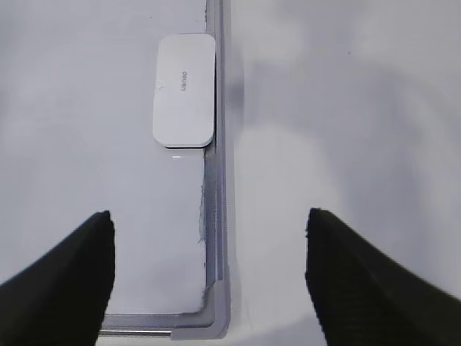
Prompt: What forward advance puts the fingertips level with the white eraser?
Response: ~273 millimetres

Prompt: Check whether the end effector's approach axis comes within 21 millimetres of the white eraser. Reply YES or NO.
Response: NO

